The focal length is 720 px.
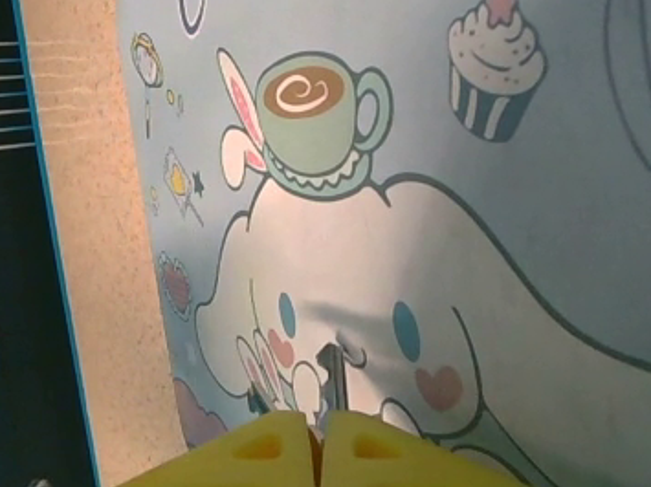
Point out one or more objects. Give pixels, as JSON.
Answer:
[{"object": "cartoon cup", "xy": [308, 114]}, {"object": "pale blue tin", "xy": [602, 103]}]

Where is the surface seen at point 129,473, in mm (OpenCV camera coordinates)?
(-153, 179, 571)

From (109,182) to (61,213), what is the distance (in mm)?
178

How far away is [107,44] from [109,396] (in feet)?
0.965

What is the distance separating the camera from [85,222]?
22.46 inches

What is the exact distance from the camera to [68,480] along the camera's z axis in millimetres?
740

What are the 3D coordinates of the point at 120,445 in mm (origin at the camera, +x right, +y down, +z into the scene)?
(-166, 162, 588)

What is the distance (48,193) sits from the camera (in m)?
0.735

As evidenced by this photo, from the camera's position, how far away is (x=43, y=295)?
739 mm

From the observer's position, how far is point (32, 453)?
0.724 m

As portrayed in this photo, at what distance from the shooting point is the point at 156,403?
1.561 ft

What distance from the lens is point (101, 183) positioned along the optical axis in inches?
20.02

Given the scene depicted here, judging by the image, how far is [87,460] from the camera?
2.463ft
